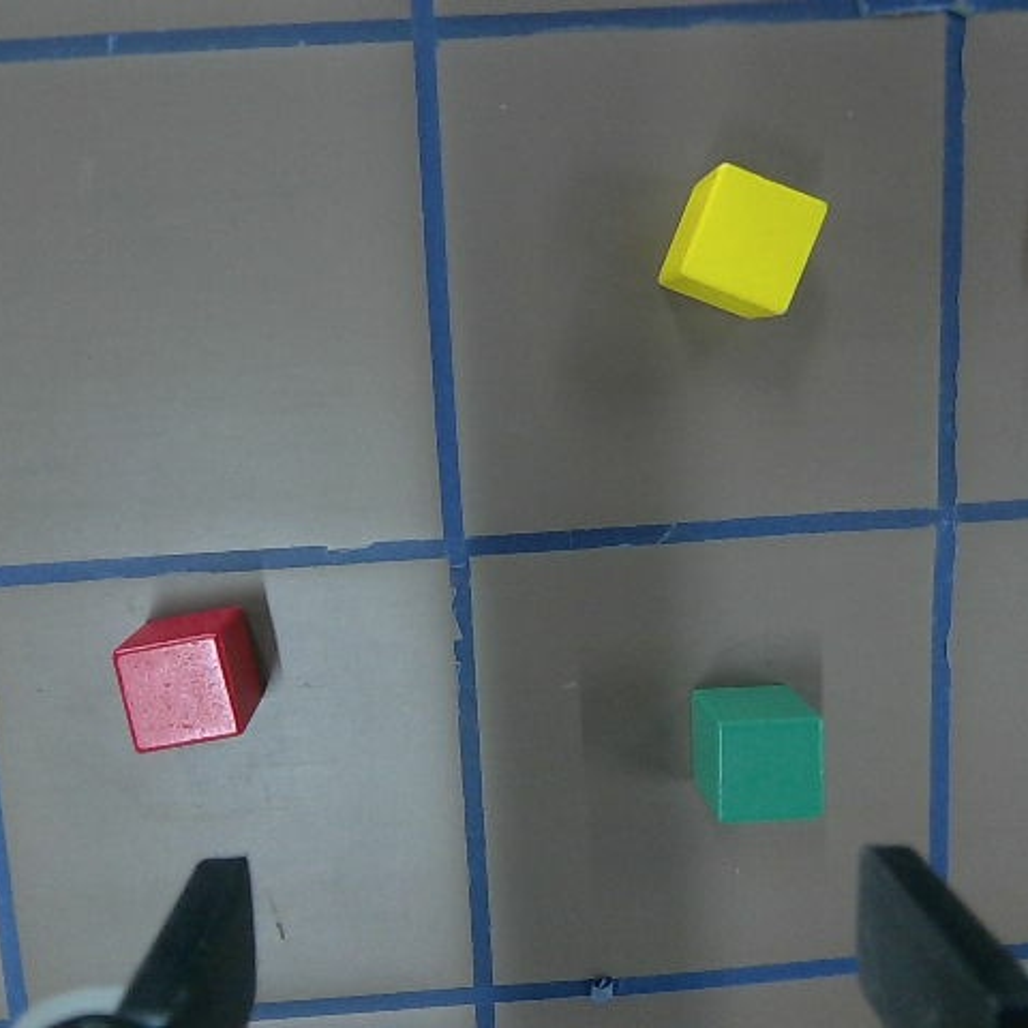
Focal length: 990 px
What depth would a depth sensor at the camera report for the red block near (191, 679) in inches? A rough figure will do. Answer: In camera coordinates, the red block near (191, 679) has a depth of 17in.
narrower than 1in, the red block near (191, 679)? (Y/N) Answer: N
